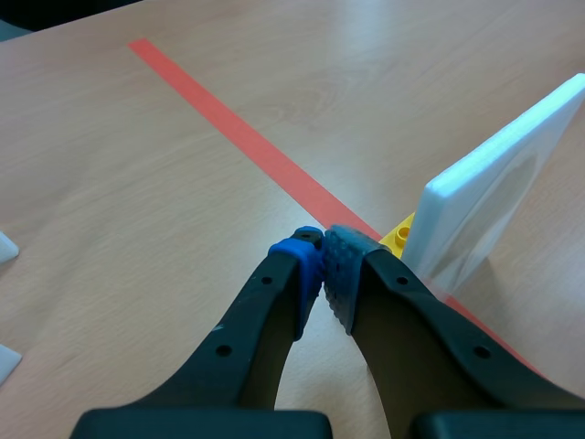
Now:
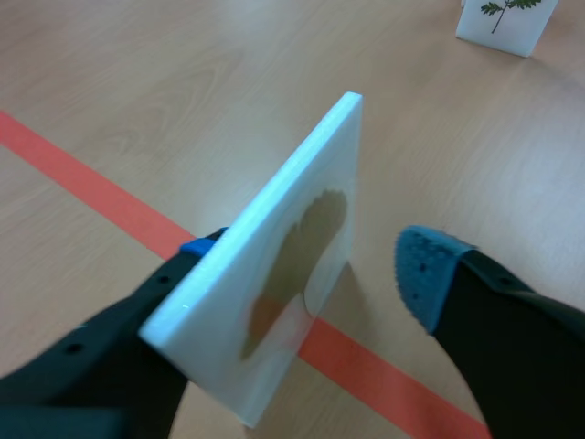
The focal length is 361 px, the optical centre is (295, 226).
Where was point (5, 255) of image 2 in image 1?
[174, 179]
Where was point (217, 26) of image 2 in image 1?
[374, 34]
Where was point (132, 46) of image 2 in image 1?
[296, 38]
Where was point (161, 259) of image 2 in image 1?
[308, 213]
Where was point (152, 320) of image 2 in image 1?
[435, 188]
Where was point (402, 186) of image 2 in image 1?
[548, 203]
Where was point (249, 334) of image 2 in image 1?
[440, 261]
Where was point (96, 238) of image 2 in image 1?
[251, 182]
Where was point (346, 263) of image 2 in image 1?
[484, 257]
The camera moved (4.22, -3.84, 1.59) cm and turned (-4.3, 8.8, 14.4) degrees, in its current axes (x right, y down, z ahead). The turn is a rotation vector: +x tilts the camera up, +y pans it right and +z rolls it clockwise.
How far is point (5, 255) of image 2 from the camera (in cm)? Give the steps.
In image 1: (174, 179)
Lens distortion: small
Without the rotation = (174, 179) rotated by (4.3, -8.8, -14.4) degrees = (95, 189)
Shift in x = 95 - 5 = 90 px
Pixels from centre = 95 - 295 = -200 px
Depth = (focal length * move right - pixels from centre * move ahead) / shift = (361 * 4.22 - (-200) * 1.59) / 90 = (1523.42 - (-318)) / 90 = 1841.42 / 90 = 20.5 cm
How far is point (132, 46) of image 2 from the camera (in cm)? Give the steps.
In image 1: (296, 38)
Lens distortion: small
Without the rotation = (296, 38) rotated by (4.3, -8.8, -14.4) degrees = (186, 11)
Shift in x = 186 - 132 = 54 px
Pixels from centre = 186 - 295 = -109 px
Depth = (focal length * move right - pixels from centre * move ahead) / shift = (361 * 4.22 - (-109) * 1.59) / 54 = (1523.42 - (-173.31)) / 54 = 1696.73 / 54 = 31.4 cm
